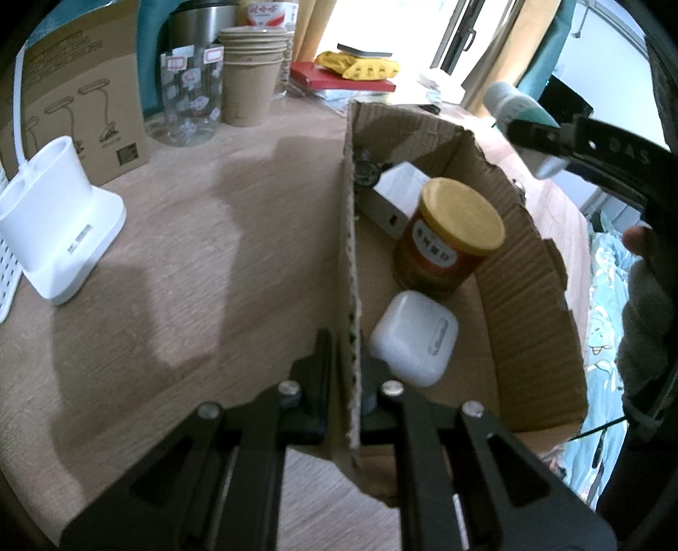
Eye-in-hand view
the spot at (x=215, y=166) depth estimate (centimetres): 20.5
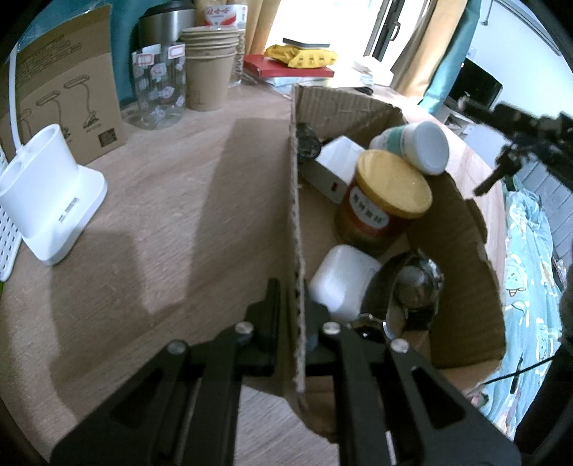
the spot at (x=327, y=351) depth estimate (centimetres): 7.0
